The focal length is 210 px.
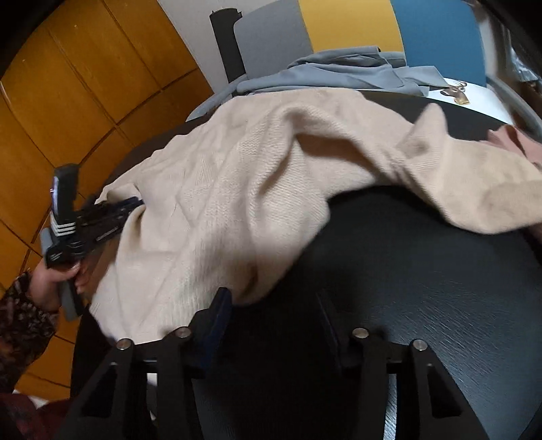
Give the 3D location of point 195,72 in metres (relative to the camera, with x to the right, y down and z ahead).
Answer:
(-0.538, -1.193, 1.082)

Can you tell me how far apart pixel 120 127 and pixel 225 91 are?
24.15 inches

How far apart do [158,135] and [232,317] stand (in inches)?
31.13

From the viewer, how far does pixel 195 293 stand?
0.421 feet

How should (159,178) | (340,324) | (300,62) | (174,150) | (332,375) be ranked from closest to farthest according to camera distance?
1. (340,324)
2. (332,375)
3. (159,178)
4. (174,150)
5. (300,62)

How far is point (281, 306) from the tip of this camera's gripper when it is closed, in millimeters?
19

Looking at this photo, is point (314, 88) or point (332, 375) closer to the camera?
point (332, 375)

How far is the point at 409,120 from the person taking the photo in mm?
202

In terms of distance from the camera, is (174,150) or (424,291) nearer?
(424,291)

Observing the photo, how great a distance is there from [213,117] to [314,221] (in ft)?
1.228

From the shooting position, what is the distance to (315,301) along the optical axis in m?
0.135

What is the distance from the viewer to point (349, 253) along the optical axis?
0.475 feet

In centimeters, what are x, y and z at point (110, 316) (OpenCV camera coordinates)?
(-20.5, 10.1, 19.6)

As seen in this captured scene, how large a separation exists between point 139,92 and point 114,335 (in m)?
1.284

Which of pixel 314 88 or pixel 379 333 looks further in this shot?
pixel 314 88

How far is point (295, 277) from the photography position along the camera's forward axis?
0.150 meters

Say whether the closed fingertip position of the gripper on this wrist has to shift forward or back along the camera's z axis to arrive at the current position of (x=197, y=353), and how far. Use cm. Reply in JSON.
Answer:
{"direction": "back", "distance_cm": 6.3}

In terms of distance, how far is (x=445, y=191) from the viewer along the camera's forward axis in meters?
0.119

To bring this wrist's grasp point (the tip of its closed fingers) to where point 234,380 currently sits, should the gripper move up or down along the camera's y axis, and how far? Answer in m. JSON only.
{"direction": "down", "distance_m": 0.063}

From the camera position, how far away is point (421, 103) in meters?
0.217

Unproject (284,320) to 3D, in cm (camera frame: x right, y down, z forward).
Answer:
(1.0, 5.6, 13.5)

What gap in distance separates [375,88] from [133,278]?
2.322ft

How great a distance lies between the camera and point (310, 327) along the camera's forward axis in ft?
0.414

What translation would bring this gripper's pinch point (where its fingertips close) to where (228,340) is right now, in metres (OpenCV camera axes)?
(-0.032, 0.040, 0.011)

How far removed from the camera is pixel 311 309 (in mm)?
133

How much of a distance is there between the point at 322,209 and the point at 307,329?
8.4 cm

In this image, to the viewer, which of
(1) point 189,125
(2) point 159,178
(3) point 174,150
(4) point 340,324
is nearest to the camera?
(4) point 340,324
